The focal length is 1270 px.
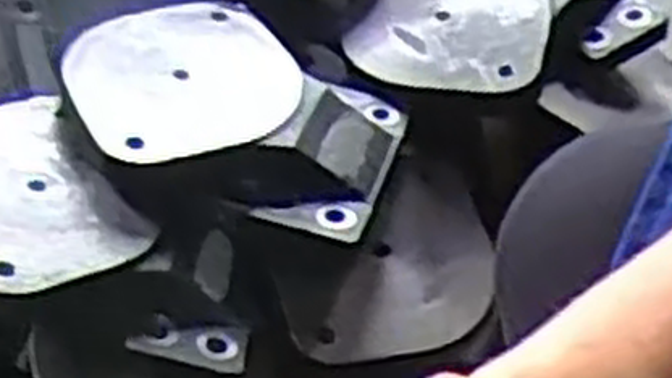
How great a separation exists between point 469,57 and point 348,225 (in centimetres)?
15.8

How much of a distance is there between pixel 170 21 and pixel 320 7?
19.0cm

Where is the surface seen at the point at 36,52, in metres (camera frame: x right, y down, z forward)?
(-0.192, -0.087, 0.824)

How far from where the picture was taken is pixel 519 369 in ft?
1.06

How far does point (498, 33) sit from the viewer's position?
0.81 m

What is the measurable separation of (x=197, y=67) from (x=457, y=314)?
0.21m

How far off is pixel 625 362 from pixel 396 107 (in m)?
0.48

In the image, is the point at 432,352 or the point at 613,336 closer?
the point at 613,336

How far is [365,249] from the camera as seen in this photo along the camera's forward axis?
72.9cm

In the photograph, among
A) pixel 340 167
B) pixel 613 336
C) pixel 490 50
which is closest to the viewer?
pixel 613 336

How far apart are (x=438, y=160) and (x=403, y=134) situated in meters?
0.03

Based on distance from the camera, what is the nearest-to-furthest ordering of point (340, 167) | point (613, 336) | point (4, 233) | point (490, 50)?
1. point (613, 336)
2. point (4, 233)
3. point (340, 167)
4. point (490, 50)

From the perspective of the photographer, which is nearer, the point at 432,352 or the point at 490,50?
the point at 432,352

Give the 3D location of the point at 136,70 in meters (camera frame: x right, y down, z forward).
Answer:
(-0.118, -0.070, 0.763)

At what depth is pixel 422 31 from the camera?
826 mm

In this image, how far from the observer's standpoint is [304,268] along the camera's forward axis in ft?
2.45

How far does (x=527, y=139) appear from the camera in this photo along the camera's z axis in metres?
0.80

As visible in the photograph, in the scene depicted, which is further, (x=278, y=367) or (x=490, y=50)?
(x=490, y=50)

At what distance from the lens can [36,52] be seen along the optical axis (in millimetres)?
824

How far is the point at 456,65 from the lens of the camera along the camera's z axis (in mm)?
801

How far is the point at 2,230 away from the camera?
0.65m

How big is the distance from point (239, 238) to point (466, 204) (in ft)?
0.45

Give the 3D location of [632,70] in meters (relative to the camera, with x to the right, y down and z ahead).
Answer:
(0.193, -0.077, 0.836)
